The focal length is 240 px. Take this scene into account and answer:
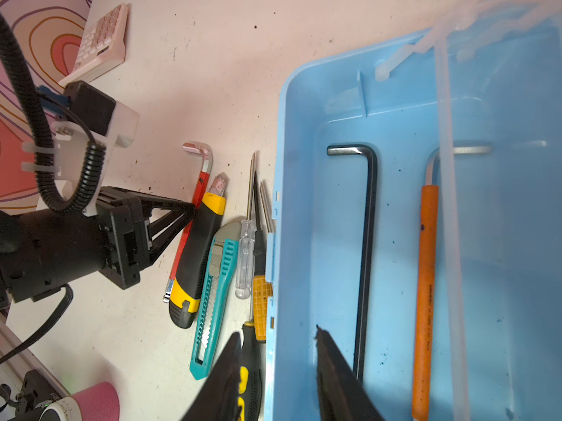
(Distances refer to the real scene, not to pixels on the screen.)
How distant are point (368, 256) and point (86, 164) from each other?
0.21 m

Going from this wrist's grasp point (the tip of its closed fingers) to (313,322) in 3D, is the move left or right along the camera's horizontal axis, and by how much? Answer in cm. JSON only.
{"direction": "right", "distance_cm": 3.2}

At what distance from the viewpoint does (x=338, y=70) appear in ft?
0.57

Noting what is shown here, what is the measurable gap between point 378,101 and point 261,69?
0.499ft

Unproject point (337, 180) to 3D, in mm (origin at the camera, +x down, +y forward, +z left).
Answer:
(-26, 223, -52)

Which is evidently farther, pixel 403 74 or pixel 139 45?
pixel 139 45

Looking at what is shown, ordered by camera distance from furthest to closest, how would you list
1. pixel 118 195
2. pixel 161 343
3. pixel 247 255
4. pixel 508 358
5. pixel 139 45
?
pixel 139 45
pixel 161 343
pixel 247 255
pixel 118 195
pixel 508 358

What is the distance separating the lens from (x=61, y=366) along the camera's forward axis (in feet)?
1.16

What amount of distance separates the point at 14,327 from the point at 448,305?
0.69 meters

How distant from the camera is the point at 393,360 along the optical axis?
0.19 meters

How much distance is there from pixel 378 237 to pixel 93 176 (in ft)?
0.72

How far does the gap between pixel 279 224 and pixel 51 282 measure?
0.556 feet

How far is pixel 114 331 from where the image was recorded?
0.32 meters

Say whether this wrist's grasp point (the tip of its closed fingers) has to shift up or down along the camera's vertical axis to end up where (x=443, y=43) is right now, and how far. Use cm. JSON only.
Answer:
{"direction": "up", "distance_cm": 12.6}

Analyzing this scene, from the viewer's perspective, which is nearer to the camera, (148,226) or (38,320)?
(148,226)

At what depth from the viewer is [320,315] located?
0.21 meters

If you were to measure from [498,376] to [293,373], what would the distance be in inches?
5.42

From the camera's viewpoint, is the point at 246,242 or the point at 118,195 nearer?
the point at 118,195

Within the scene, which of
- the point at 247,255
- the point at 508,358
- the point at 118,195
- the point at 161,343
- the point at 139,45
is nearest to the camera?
the point at 508,358

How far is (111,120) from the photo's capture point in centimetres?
18.7

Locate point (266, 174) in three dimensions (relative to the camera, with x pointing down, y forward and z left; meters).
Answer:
(-0.036, 0.259, 0.017)

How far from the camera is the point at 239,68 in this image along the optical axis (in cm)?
29.7

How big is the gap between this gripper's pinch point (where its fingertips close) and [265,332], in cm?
12.4

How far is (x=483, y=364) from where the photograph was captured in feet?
0.54

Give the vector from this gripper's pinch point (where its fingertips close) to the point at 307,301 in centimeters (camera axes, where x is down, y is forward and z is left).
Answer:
(2.5, 11.6, -2.6)

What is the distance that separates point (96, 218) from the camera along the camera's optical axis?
0.19 meters

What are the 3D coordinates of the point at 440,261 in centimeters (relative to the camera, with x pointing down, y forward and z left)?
(3.6, 18.3, -12.1)
